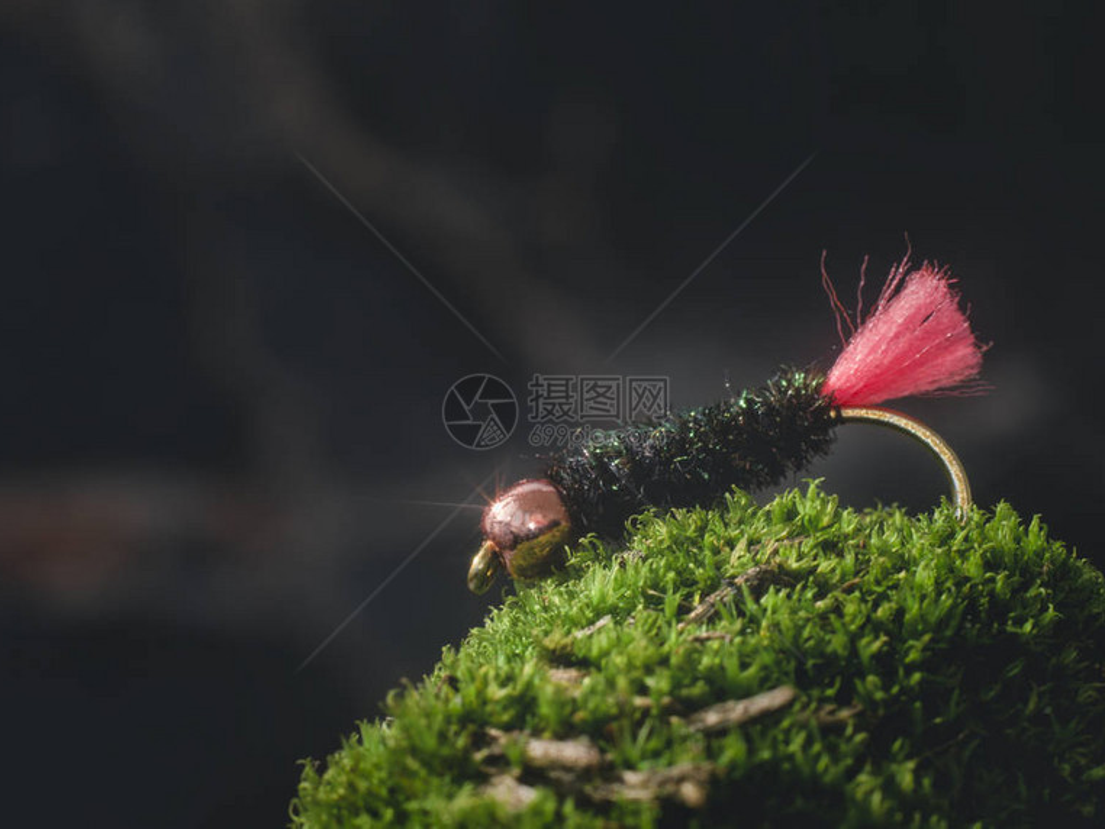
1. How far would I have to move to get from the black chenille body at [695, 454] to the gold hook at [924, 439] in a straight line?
About 0.008 meters.
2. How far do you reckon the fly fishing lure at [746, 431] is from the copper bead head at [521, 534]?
The distance is about 0.009 meters.
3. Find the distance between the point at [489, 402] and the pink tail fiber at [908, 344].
I get 0.018 meters.
